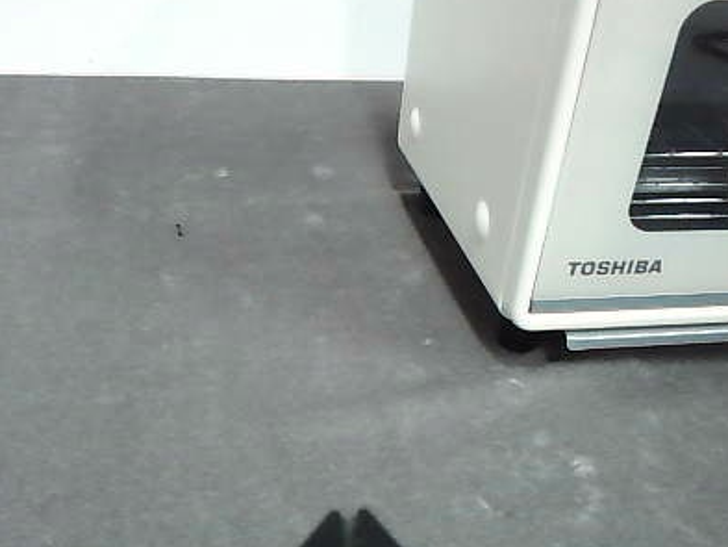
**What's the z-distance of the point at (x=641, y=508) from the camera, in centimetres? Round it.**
30

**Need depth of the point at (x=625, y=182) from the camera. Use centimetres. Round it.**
33

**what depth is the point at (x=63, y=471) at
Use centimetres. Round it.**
29

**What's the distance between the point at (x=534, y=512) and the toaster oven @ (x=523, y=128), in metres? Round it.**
0.14

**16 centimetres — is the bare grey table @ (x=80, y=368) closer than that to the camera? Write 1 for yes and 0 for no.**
0

